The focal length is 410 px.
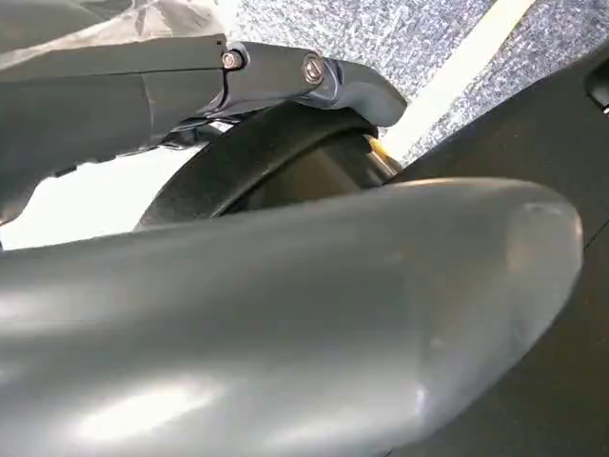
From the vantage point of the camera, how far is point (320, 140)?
0.120 metres

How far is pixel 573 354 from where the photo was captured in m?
0.106

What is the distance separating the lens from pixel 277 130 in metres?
0.119

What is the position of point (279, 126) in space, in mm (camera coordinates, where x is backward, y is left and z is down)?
(-119, 7, -30)

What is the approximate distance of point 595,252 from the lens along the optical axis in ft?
0.394

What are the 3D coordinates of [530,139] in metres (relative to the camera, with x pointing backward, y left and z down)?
(-0.134, -0.072, -0.028)

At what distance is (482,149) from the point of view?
12.9cm

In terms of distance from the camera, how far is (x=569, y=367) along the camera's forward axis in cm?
10.5

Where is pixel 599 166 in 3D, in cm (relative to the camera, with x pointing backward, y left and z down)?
(-13.5, -9.4, -2.0)

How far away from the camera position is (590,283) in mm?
116

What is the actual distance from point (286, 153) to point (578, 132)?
99 mm

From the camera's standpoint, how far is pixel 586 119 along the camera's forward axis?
0.471 feet

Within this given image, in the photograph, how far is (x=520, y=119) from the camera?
137 mm
